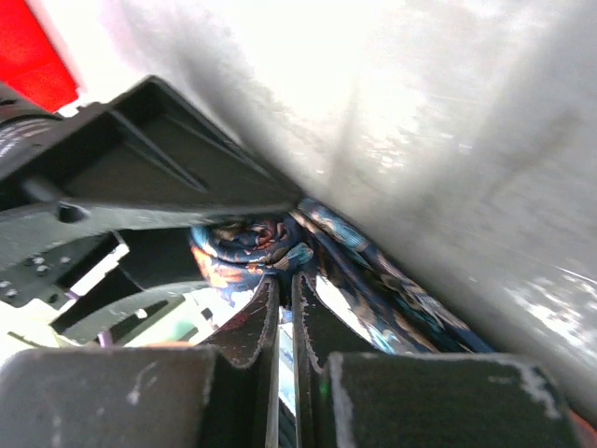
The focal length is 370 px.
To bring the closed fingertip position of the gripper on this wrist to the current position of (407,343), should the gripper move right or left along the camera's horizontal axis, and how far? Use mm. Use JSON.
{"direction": "right", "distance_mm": 40}

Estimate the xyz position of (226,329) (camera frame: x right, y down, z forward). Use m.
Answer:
(-0.017, 0.024, 0.087)

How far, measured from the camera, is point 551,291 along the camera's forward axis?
7.8 centimetres

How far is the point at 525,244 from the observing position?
0.249 ft

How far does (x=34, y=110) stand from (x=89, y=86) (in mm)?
266

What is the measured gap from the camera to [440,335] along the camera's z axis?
115 millimetres

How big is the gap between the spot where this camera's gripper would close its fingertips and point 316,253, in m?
0.016

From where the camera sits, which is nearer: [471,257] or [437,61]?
[437,61]

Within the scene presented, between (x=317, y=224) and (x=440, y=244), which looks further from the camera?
(x=317, y=224)

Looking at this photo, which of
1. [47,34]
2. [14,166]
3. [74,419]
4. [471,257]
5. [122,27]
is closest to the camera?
[74,419]

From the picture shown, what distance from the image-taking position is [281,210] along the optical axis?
13.5 centimetres

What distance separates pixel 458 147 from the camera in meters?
0.075

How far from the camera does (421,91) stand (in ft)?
0.242

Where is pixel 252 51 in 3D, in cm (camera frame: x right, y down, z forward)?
(-1.4, -5.4, 11.3)

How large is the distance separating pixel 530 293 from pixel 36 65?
20.89 inches

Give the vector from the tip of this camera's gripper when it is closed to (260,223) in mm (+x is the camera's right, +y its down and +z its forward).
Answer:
(-11, -22, -7)

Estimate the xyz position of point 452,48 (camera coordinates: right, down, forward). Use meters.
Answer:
(0.027, -0.031, 0.064)

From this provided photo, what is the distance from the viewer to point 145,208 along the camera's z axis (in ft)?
0.402

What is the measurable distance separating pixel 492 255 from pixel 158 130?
0.130 metres

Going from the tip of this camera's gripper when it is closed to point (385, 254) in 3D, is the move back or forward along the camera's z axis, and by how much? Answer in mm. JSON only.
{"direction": "back", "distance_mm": 27}

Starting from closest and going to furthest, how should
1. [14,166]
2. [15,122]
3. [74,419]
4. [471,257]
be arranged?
[74,419] → [471,257] → [14,166] → [15,122]

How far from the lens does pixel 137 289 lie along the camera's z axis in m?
0.175

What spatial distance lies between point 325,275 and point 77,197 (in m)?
0.093

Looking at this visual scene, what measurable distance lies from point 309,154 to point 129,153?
7.2 centimetres

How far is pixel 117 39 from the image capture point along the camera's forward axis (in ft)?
0.706

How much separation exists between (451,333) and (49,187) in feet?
0.453

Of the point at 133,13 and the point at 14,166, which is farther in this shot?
the point at 133,13
